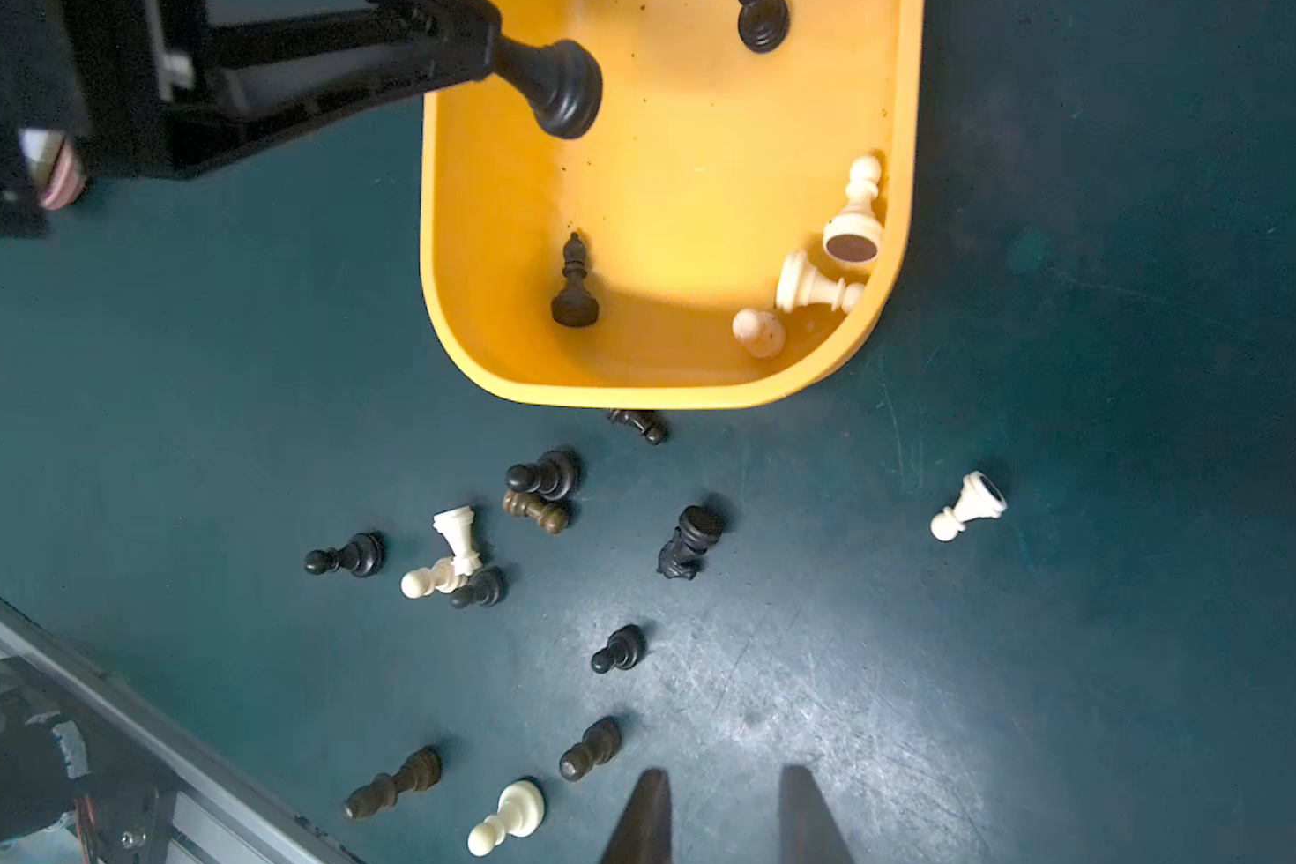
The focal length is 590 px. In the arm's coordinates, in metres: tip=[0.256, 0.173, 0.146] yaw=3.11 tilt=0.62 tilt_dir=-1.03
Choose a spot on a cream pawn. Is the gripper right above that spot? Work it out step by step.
Cream pawn: at (969, 507)
Going straight down, the gripper lands at: (837, 633)
Gap right in the image ≈ 0.046 m
Gap up in the image ≈ 0.045 m
Image right, in the arm's axes = (cos(yaw), sin(yaw)) = (cos(3.11), sin(3.11)) = (-1.000, 0.032)
Image up, in the arm's axes = (-sin(yaw), cos(yaw)) = (-0.032, -1.000)
Move = gap right × image right + gap up × image up = 0.046 × (-1.000, 0.032) + 0.045 × (-0.032, -1.000) = (-0.047, -0.044) m
New position = tip + move = (0.256, 0.173) + (-0.047, -0.044) = (0.209, 0.129) m
Distance to move = √((-0.047)² + (-0.044)²) = 0.064 m
Lined up (within 0.02 m)? 0.064 ≥ 0.02, so no
